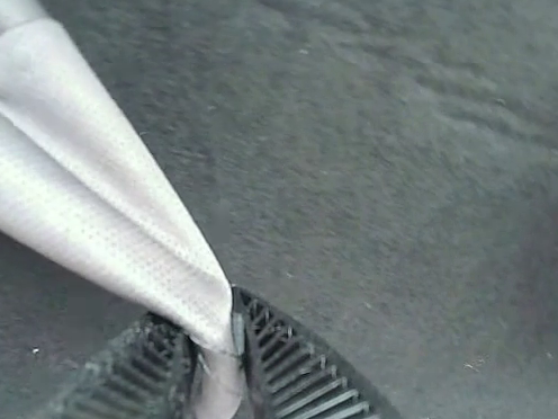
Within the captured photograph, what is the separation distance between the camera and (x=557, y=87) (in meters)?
0.167

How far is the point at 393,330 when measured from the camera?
18.0 centimetres

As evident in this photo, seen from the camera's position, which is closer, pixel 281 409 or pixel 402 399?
pixel 281 409

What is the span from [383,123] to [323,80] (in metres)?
0.023

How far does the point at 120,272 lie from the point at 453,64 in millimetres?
117

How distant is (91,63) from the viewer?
0.148 meters

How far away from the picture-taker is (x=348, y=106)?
0.161 metres

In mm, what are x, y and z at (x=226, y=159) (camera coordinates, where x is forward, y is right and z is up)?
(160, -16, 16)

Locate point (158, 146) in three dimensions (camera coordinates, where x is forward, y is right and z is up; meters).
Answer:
(0.156, -0.037, 0.019)

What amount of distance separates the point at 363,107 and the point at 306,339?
0.269ft

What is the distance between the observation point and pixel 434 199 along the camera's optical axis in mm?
171

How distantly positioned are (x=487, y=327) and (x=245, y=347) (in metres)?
0.108

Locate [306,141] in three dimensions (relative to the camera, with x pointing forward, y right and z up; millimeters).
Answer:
(161, 9, 21)

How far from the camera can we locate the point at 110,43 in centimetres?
14.8

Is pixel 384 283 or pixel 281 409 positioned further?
pixel 384 283

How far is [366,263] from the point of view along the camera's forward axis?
173 millimetres

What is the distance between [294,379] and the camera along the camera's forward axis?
0.318 feet

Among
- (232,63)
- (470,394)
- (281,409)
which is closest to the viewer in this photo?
(281,409)

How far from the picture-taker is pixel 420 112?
164 mm

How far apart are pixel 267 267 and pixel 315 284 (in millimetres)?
18

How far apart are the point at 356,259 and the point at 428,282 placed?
1.04 inches

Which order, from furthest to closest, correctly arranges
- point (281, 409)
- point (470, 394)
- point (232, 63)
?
point (470, 394), point (232, 63), point (281, 409)

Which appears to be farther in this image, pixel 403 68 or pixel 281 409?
pixel 403 68
